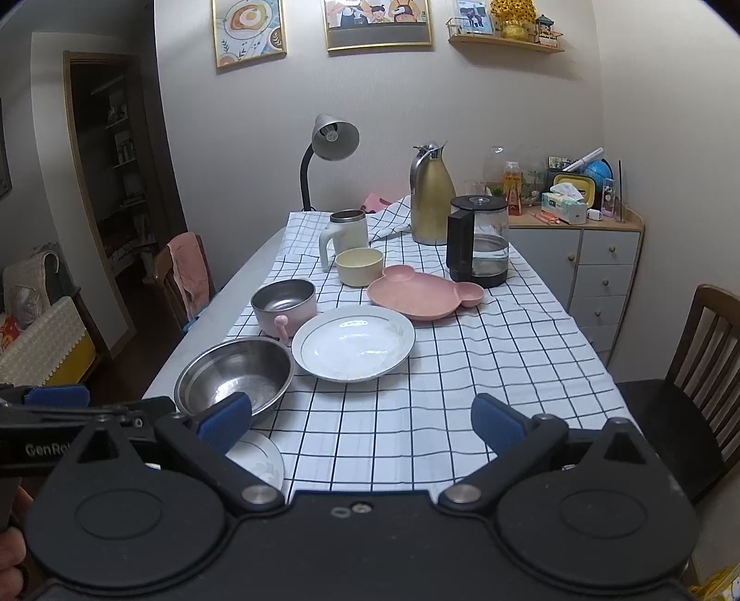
<question>Depth reading at the spot at (276, 204)?</question>
<answer>130.5 centimetres.</answer>
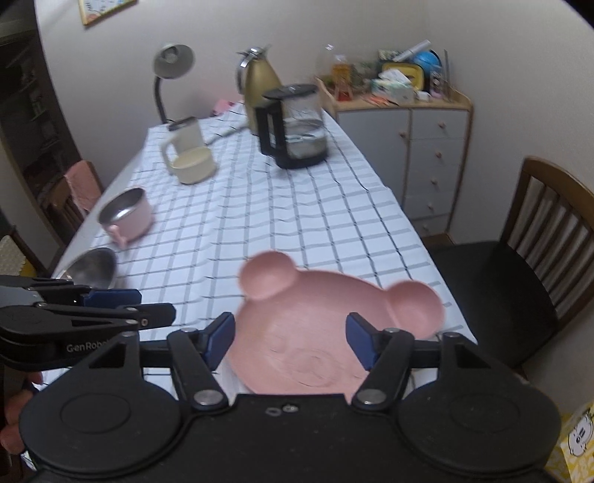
<question>Depth reading at the spot at (255, 303)?</question>
<answer>30.8 centimetres.</answer>
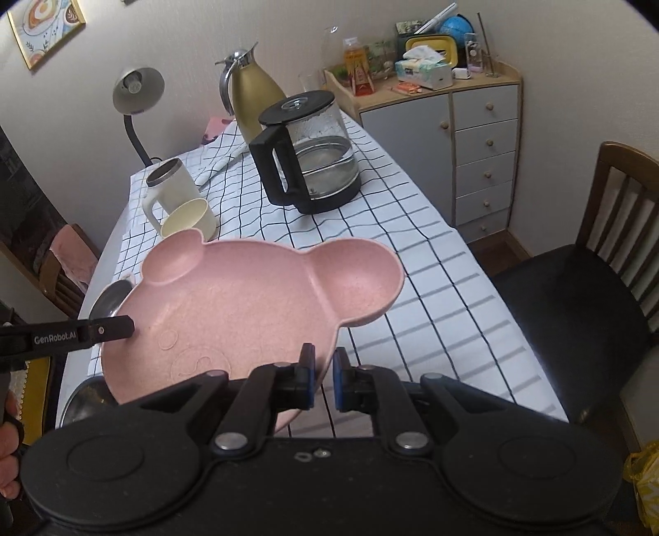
<question>Depth reading at the spot at (507, 351)?</question>
<answer>27.9 centimetres.</answer>
